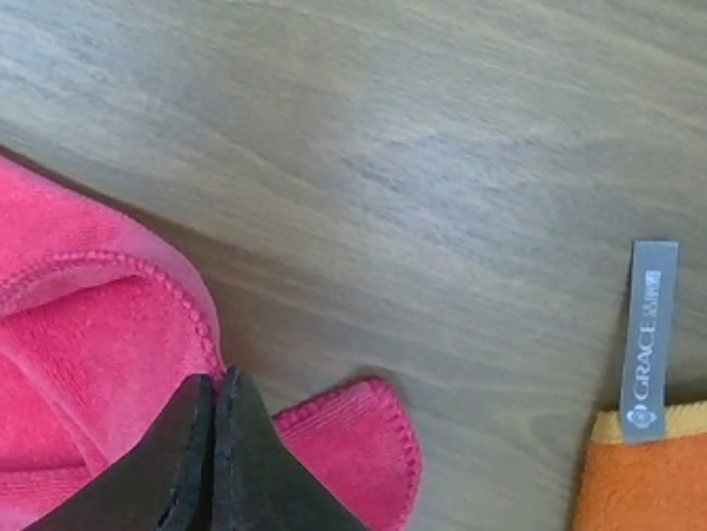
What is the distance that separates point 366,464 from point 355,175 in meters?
0.088

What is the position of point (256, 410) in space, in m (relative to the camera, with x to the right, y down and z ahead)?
(-0.014, 0.021, 0.120)

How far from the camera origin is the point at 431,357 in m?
0.260

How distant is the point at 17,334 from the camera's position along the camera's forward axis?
9.29 inches

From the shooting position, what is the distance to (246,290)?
9.96 inches

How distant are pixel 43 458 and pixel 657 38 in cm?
22.2

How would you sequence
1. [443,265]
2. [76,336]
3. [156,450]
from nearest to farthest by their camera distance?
1. [156,450]
2. [76,336]
3. [443,265]

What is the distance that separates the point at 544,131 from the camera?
25.2cm

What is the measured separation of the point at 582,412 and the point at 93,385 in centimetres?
14.9

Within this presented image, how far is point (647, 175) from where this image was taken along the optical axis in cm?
25.6

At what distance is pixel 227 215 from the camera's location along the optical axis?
0.249 meters

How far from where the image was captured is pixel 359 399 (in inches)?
10.05

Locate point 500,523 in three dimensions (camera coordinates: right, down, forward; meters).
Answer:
(0.046, 0.082, 0.269)

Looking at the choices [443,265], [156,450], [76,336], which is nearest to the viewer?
[156,450]

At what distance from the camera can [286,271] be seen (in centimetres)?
25.3

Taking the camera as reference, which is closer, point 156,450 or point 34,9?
point 156,450

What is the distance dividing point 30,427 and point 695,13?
0.231 m

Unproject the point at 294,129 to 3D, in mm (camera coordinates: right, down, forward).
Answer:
(-18, -40, 247)

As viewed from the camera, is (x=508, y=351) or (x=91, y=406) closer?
(x=91, y=406)

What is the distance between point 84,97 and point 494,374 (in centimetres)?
15.0

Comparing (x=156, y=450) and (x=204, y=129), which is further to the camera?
(x=204, y=129)

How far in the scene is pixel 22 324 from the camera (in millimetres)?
236

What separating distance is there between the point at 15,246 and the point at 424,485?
0.479 ft
